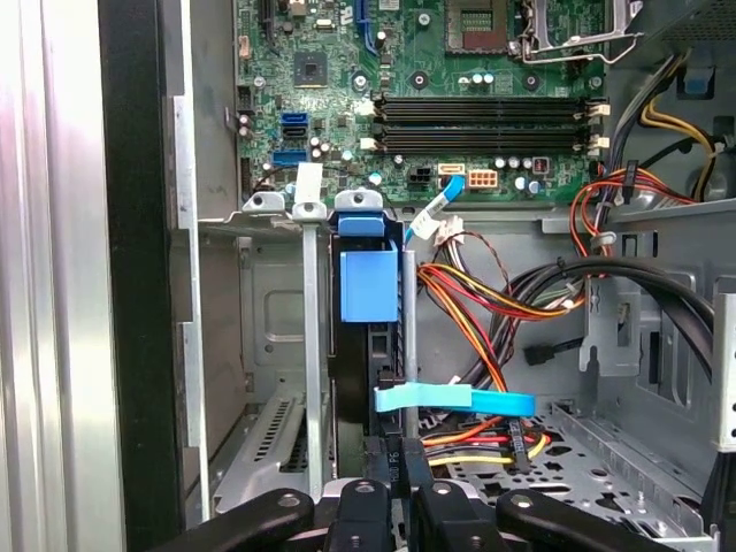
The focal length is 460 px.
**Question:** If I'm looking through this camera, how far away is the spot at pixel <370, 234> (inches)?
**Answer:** 6.4 inches

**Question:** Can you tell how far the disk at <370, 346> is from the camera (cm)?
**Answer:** 17.4 centimeters

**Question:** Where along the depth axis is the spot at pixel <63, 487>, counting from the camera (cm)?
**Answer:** 33.0 centimeters

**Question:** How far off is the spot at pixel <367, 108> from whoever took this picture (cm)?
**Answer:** 29.9 centimeters

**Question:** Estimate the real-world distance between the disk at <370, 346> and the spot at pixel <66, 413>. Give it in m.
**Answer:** 0.278 meters

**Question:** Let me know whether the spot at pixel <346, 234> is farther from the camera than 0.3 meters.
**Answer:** no

